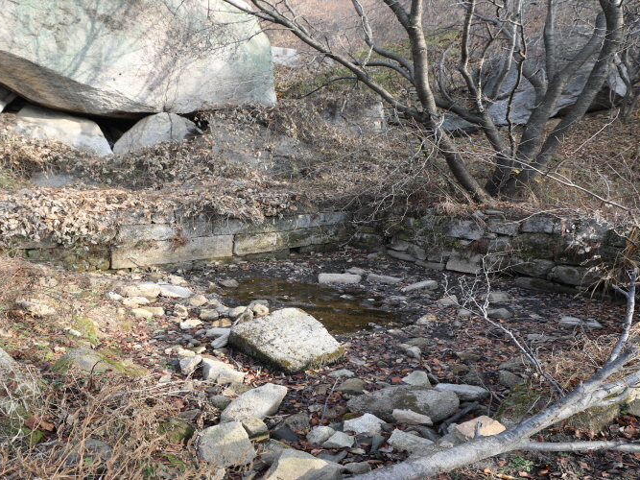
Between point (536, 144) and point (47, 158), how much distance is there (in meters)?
7.23

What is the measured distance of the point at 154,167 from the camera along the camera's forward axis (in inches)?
305

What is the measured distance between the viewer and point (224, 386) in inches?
119

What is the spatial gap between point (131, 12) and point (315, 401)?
814 cm

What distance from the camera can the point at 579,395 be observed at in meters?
2.13

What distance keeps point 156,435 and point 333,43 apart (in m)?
8.70

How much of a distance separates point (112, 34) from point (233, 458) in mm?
8277

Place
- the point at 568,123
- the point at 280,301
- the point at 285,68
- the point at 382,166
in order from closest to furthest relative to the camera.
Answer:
the point at 280,301 → the point at 568,123 → the point at 382,166 → the point at 285,68

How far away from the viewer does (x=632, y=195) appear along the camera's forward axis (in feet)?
21.7

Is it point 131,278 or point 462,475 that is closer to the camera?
point 462,475

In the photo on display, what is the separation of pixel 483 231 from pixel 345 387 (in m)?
3.54

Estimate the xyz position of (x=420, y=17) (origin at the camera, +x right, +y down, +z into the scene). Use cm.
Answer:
(127, -283, 620)

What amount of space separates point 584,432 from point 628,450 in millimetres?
395

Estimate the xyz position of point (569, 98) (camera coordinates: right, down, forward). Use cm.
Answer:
(523, -298, 1033)

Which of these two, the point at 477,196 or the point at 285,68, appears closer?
the point at 477,196

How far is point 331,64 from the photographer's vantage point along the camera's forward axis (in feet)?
37.4

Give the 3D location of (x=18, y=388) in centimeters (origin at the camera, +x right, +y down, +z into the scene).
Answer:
(-133, 65, 207)

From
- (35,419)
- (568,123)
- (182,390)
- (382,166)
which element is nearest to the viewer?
(35,419)

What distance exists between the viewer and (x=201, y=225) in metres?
6.17

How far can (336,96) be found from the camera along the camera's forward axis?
10.0 m

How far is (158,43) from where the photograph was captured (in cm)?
872

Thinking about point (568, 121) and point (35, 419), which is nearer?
point (35, 419)

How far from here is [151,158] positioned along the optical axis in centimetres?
785
